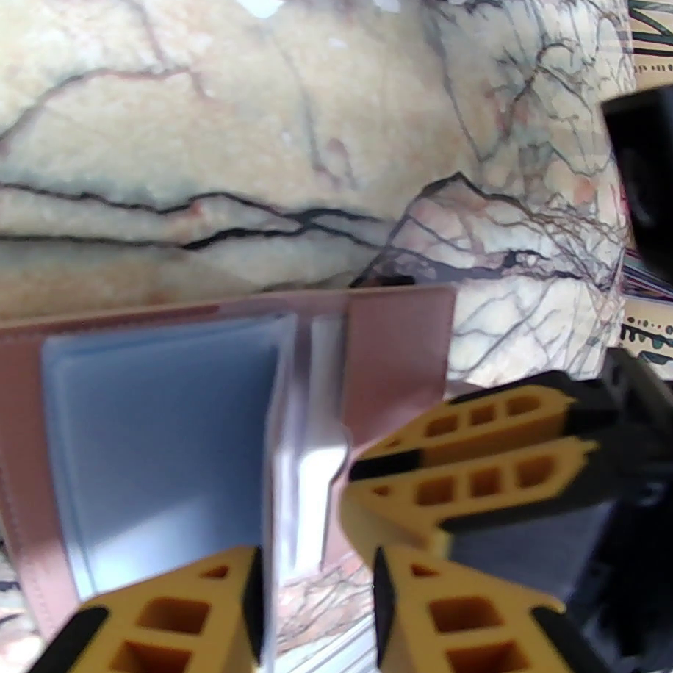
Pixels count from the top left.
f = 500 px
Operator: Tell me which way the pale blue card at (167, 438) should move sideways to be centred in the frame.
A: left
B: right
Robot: B
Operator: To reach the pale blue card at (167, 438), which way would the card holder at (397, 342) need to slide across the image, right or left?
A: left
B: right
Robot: A
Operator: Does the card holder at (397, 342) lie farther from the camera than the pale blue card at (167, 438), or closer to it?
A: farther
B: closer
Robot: A
